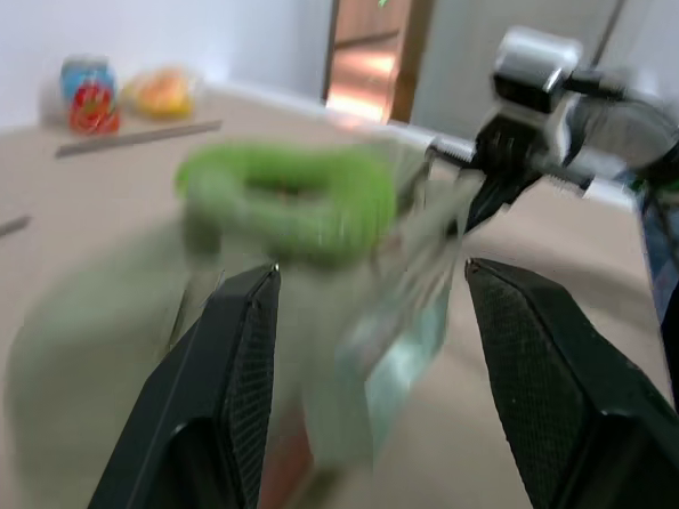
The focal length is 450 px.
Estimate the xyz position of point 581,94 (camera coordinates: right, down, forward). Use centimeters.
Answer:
(15.6, -10.4, 28.9)

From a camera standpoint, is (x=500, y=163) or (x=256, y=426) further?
(x=500, y=163)

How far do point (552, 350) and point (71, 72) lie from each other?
63.8 centimetres

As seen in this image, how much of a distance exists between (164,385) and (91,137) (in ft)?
2.073

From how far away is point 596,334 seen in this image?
67mm

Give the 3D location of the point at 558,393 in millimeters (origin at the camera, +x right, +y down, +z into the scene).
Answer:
(31, 20, 63)

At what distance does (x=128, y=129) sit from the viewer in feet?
2.071

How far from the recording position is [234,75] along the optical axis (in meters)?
0.886

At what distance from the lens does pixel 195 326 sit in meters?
0.072

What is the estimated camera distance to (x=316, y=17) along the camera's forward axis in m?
1.019

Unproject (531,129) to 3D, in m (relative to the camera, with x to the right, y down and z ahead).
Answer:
(0.130, -0.085, 0.306)

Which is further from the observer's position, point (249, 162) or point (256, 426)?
point (249, 162)

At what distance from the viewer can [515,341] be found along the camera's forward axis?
0.078 metres

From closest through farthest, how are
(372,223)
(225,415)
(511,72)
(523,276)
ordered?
(225,415)
(523,276)
(372,223)
(511,72)

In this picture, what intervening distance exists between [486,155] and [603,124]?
0.100m

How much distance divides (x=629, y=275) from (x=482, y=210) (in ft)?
0.899

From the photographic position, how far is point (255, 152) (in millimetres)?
194

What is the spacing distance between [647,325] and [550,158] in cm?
21.7

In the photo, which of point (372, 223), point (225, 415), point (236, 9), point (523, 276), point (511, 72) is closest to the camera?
point (225, 415)

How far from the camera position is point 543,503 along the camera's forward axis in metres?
0.069

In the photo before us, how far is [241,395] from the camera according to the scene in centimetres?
6.5

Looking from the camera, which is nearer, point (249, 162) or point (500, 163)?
point (249, 162)

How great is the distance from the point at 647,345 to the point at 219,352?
1.433 ft
